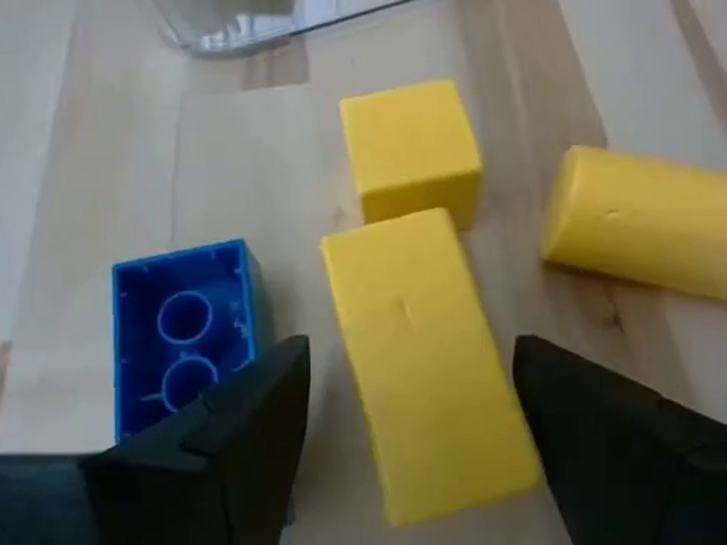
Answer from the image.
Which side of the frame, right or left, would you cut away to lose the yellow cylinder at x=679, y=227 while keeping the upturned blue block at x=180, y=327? right
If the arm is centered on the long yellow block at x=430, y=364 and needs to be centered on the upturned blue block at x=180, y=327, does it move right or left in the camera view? left
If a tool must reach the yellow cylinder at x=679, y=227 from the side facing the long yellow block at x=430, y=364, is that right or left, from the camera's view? left
